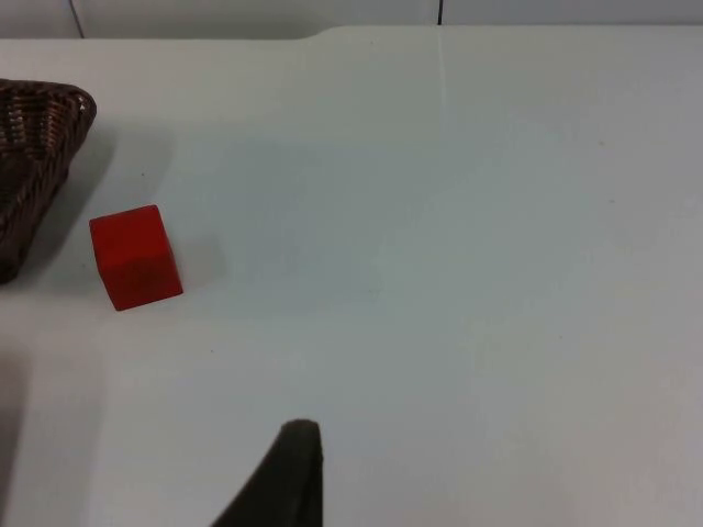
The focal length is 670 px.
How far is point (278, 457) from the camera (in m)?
0.099
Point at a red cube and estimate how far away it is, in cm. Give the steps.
Position in the image: (134, 257)
Edge pixels: (122, 212), (146, 303)
Apparent size = sqrt((146 - 122)**2 + (303 - 212)**2) = 94 px
True size ~ 6.7 cm
Distance from the camera = focal length * true size / apparent size = 670 * 6.7 / 94 = 47.8 cm
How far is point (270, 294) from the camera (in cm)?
49.5
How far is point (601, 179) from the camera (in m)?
0.571
